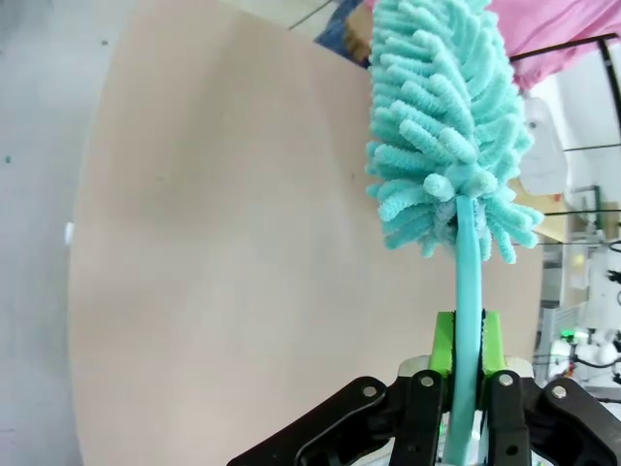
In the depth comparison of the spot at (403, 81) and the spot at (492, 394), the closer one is the spot at (492, 394).
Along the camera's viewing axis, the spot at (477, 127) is 15 centimeters out.
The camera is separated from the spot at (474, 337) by 12 centimeters.
